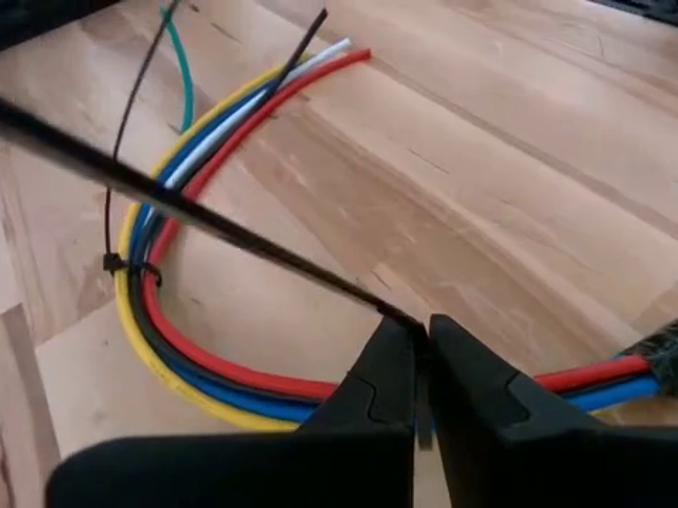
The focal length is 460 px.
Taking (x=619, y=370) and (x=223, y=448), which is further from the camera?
(x=619, y=370)

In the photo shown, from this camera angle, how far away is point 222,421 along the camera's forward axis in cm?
14.2

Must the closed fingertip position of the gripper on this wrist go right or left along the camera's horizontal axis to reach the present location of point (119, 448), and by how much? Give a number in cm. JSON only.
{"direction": "left", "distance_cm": 3.7}

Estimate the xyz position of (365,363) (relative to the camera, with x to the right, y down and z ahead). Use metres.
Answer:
(0.005, 0.019, 0.077)

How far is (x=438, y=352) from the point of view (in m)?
0.084

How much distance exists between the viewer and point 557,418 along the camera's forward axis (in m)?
0.058

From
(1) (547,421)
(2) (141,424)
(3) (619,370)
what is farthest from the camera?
(2) (141,424)

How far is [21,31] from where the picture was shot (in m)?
0.354

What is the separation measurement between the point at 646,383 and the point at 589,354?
1.7 cm

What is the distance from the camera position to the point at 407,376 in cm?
7.2

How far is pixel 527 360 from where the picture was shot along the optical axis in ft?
0.447

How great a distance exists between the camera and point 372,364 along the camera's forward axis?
0.251ft

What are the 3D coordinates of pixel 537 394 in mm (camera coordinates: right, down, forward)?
(29, 21, 65)

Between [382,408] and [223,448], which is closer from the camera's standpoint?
[223,448]

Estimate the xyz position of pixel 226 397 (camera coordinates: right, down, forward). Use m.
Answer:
(-0.032, 0.041, 0.134)

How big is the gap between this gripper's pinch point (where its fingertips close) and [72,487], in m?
0.081

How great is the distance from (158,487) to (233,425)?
10.8 cm

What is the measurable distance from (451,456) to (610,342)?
0.287 feet

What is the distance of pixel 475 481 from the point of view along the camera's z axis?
0.065 metres

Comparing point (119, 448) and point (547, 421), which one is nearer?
point (119, 448)

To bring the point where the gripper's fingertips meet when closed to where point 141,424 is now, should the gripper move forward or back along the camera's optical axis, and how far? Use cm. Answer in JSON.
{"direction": "forward", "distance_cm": 4.0}

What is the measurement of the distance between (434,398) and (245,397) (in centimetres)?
6.4

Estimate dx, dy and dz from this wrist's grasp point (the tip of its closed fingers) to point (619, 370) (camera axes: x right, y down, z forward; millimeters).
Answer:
(60, 13, 15)

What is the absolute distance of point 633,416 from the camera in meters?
0.132

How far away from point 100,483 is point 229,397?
3.92 inches

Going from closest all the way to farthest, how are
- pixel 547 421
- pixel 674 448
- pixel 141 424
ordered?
pixel 674 448 → pixel 547 421 → pixel 141 424

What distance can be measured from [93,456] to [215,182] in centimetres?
18.5
